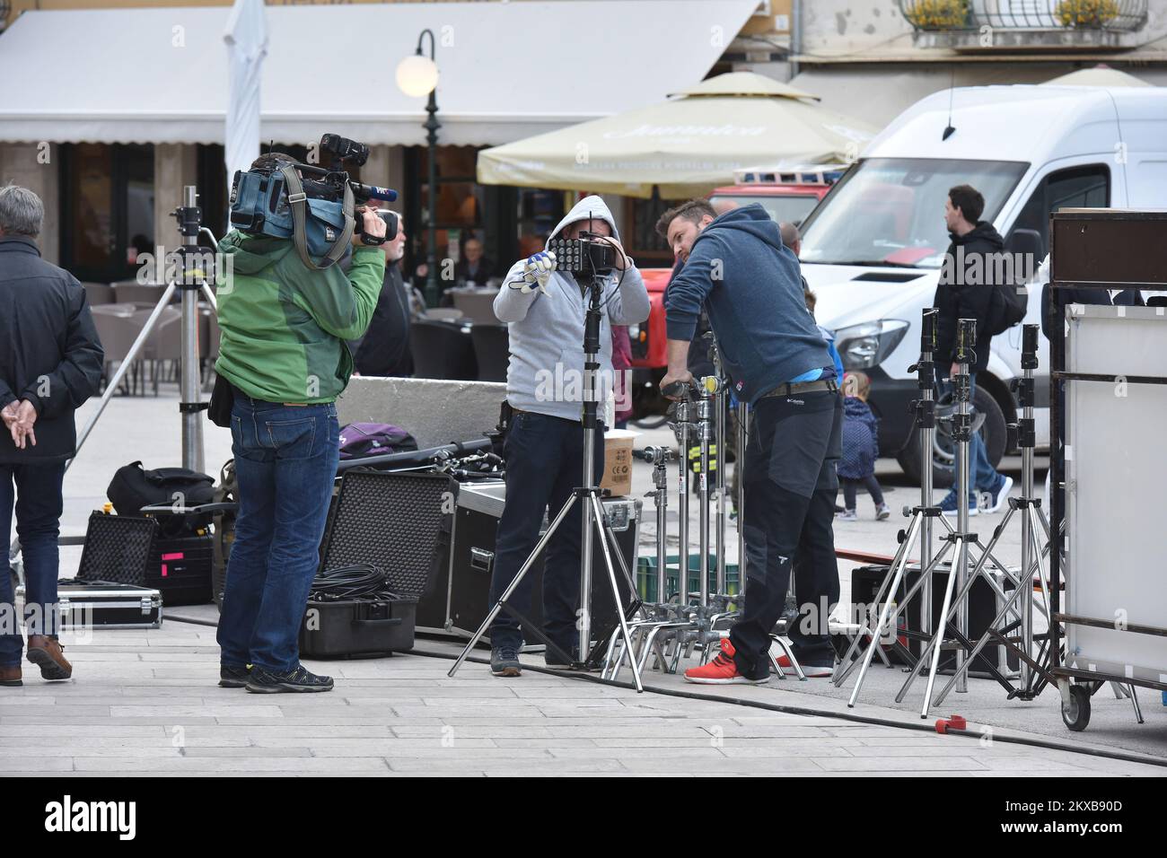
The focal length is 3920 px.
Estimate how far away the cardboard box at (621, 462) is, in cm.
1696.9
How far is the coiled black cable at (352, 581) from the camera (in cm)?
1584.4
